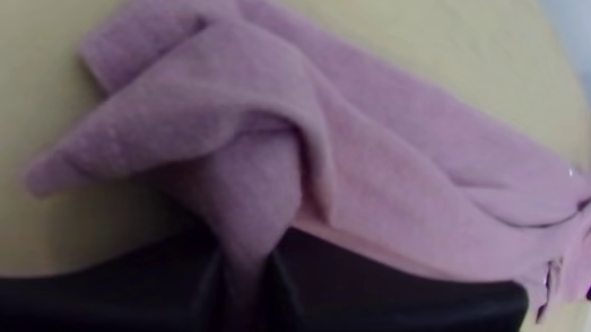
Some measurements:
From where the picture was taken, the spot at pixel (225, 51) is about 9.6 centimetres away.
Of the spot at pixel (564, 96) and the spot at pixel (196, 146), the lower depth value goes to the spot at pixel (196, 146).
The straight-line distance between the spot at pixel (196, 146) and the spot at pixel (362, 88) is 7.5 centimetres.
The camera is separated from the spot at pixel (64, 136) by 8.4 centimetres.
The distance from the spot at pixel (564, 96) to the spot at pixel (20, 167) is 51.1 centimetres.
